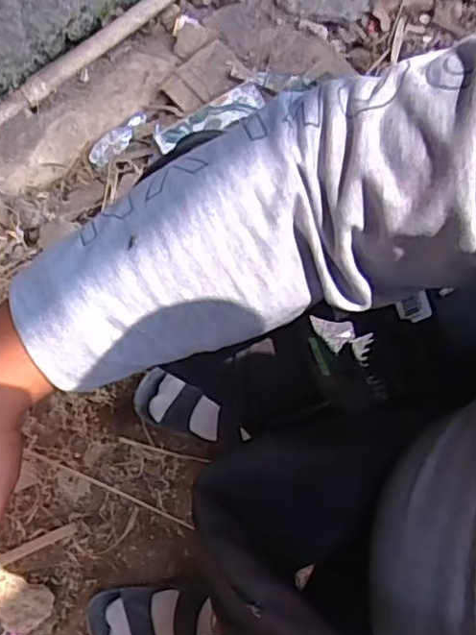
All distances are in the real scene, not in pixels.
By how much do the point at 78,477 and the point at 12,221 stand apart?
366 mm

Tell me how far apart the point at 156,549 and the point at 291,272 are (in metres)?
0.521

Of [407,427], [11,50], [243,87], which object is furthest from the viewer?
[243,87]

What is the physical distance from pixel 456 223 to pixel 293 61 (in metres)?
0.746

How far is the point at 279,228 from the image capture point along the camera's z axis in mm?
326

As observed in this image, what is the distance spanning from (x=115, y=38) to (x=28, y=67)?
134 millimetres

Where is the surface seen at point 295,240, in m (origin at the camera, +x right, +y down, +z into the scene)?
(0.029, -0.038, 0.336)

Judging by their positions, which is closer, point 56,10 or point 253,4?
point 56,10

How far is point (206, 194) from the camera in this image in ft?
1.065

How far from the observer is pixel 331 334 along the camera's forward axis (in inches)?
14.94

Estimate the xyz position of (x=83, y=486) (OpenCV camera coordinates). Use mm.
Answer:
(-202, 222, 742)

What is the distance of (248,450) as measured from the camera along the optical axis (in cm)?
37.1

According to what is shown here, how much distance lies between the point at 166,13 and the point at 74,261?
2.420 ft

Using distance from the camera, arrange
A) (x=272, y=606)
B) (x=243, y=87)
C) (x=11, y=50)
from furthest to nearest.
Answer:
(x=243, y=87), (x=11, y=50), (x=272, y=606)

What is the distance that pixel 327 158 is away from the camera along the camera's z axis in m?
0.322

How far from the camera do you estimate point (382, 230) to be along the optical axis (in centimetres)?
31.2

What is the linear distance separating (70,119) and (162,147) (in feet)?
0.447

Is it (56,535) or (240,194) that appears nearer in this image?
(240,194)

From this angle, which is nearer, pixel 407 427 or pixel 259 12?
pixel 407 427

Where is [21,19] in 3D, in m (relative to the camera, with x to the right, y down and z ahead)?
(-0.284, -0.378, 0.818)

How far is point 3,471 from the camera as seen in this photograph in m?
0.344

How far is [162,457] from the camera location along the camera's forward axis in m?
0.767

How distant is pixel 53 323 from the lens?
324 mm
